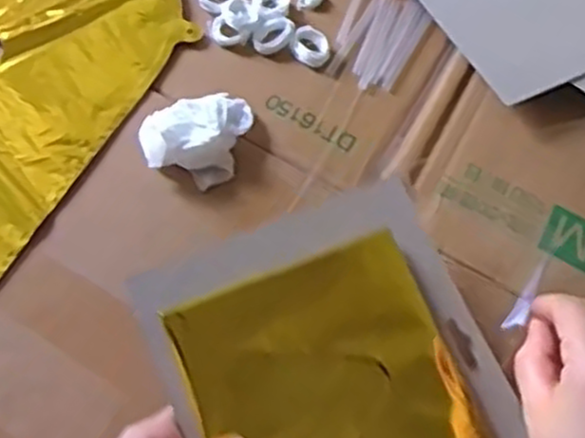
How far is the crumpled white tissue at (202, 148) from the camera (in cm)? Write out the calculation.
Endpoints: (138, 128), (251, 127)
Actual size ~ 7.1 cm
Size in the image = sqrt((251 - 138)**2 + (128 - 127)**2) = 113 px
Focal length ~ 750 px
Distance from the camera = focal length * actual size / size in the image = 750 * 7.1 / 113 = 47.1 cm
